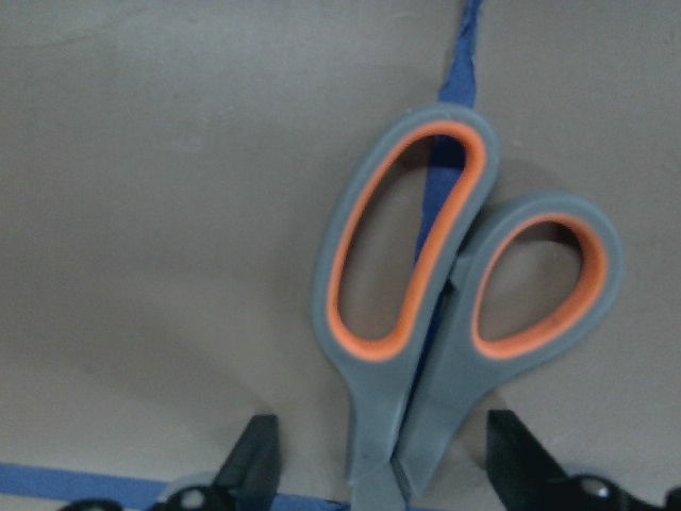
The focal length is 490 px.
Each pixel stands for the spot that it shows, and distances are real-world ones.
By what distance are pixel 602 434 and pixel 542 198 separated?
7.4 centimetres

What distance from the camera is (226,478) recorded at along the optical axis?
11.6 centimetres

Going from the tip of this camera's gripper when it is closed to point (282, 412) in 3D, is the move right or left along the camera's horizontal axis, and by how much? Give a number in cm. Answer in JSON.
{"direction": "left", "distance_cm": 2.9}

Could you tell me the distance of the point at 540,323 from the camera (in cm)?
14.0

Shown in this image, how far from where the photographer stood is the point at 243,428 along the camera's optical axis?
5.67 inches

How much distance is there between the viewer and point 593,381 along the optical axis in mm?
145

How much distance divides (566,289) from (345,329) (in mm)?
64

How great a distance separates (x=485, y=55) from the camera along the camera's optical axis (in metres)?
0.13

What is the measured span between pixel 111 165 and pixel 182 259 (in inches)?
1.22

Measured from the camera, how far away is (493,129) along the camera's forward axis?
5.04 inches

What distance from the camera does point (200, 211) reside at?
0.442ft

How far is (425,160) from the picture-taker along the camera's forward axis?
134mm

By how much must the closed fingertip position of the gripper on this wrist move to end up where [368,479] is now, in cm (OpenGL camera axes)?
(-0.4, -0.7, 1.8)

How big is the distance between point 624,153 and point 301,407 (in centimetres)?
11.5

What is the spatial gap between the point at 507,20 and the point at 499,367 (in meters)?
0.09

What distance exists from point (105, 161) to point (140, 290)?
0.04 meters

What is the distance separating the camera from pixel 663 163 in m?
0.14

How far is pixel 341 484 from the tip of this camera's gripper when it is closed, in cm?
2.1

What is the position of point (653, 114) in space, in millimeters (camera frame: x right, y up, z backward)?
(85, 38, -134)

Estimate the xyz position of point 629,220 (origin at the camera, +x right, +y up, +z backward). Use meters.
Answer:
(0.080, 0.010, -0.138)

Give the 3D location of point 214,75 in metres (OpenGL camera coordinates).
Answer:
(-0.034, 0.047, -0.130)
